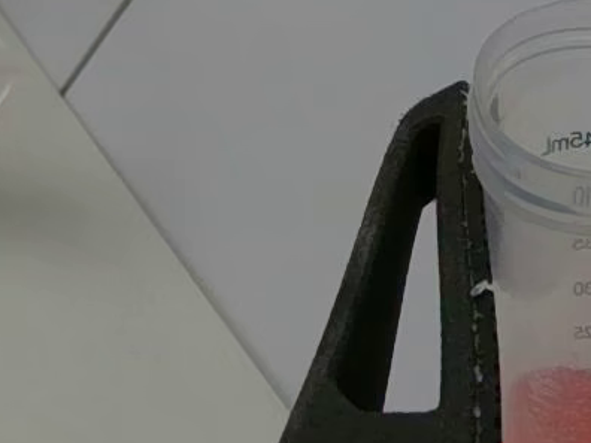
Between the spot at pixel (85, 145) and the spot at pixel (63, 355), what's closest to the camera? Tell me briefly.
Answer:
The spot at pixel (63, 355) is nearer the lens.
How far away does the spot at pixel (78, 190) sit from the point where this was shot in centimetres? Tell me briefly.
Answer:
It's 48.3 cm away.
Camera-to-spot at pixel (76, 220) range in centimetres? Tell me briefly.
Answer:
46.8 cm, roughly.
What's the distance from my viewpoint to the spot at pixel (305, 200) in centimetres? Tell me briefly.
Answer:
Maybe 44.4 cm.
